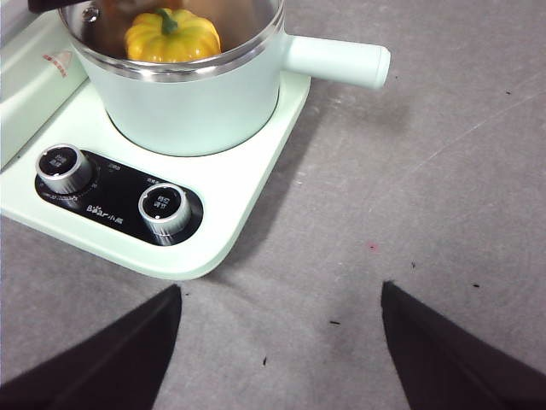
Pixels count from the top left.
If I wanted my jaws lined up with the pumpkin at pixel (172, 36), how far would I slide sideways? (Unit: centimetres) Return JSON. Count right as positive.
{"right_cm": -8.7}
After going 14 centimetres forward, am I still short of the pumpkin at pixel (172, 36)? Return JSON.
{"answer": true}
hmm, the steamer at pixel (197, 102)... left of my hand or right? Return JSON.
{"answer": "left"}
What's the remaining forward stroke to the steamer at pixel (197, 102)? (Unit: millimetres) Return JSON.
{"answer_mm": 168}
